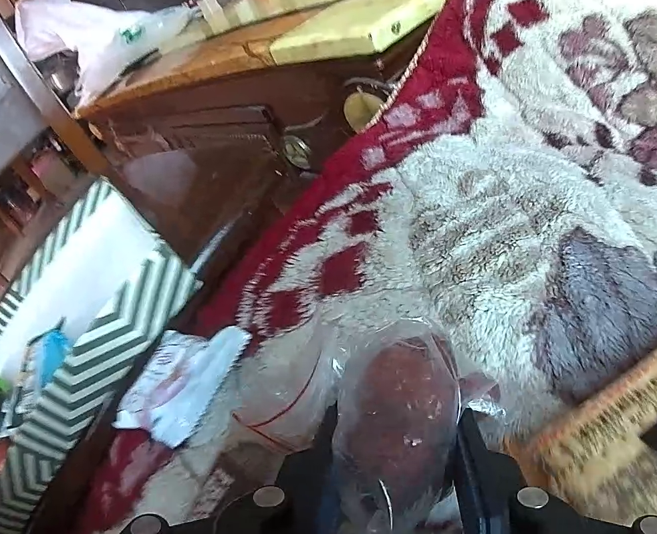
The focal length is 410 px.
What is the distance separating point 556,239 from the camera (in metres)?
0.160

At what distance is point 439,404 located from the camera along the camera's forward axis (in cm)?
10.7

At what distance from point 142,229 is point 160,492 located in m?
0.205

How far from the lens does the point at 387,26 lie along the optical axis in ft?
1.230

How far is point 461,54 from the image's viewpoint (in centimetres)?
27.9

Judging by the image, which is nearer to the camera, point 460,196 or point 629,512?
point 629,512

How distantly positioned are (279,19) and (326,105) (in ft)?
0.644

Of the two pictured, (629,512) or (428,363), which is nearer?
(629,512)

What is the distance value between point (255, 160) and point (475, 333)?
0.673ft

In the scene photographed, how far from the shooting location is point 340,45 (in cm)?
39.7

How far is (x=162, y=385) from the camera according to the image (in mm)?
179

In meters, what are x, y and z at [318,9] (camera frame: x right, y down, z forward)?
(-0.031, -0.380, 0.521)

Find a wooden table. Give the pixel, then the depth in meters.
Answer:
[283, 41], 0.457 meters

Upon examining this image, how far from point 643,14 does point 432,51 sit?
169mm

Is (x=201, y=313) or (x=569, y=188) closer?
(x=569, y=188)

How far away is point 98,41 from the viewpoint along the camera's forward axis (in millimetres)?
1011

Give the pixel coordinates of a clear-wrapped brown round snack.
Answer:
(400, 416)

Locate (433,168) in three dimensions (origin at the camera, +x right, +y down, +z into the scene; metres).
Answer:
(0.057, -0.056, 0.222)

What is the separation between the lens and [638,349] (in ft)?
0.389
